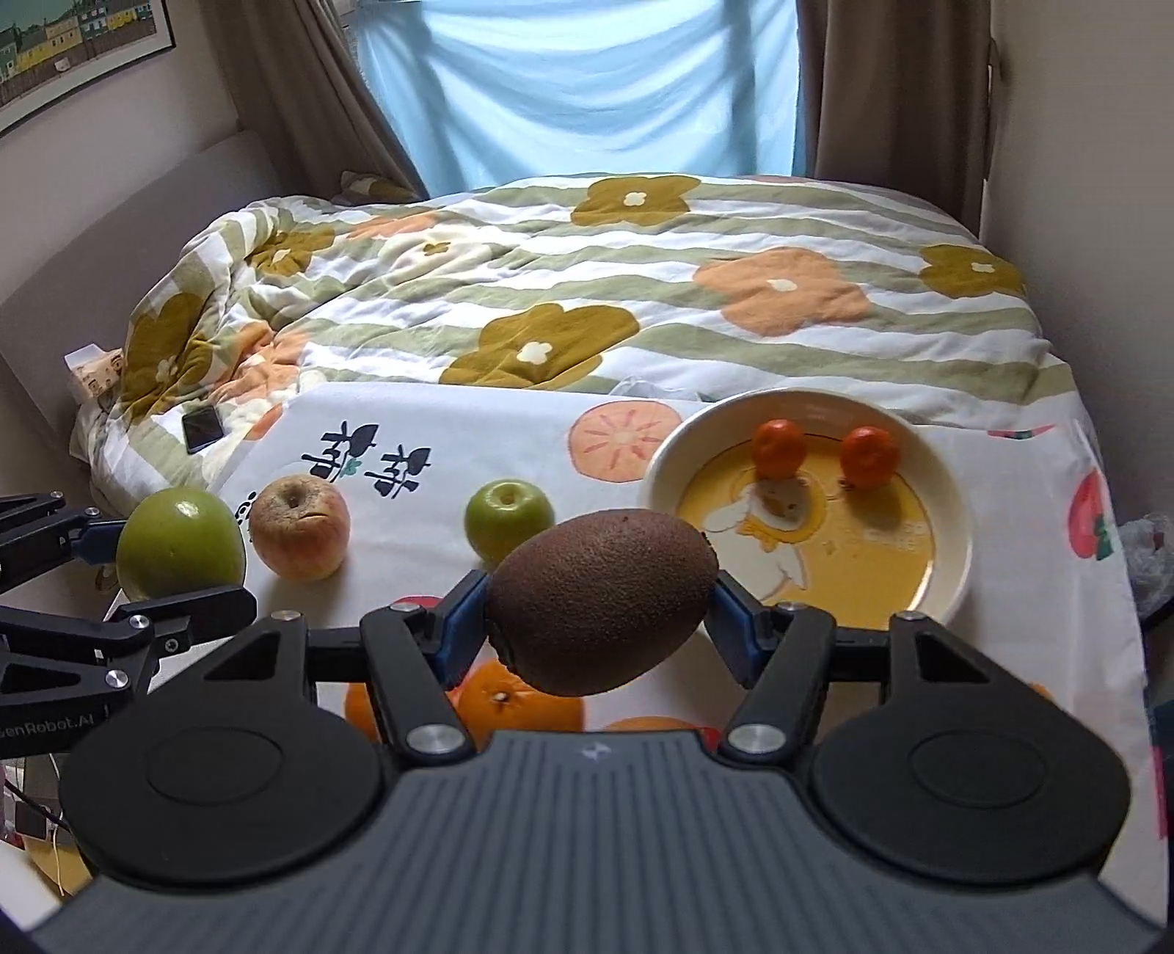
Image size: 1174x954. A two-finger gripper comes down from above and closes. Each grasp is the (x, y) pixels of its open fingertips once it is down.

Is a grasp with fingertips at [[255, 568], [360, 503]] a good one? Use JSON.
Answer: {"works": true}

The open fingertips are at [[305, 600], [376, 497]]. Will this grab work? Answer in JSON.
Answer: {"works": false, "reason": "slips"}

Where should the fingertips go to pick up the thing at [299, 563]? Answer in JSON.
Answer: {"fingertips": [[258, 575], [351, 489]]}

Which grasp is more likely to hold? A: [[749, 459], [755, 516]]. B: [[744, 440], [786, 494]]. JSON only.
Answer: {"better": "B", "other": "finger_hits_object"}

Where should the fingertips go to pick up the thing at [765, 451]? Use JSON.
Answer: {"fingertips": [[731, 475], [809, 438]]}

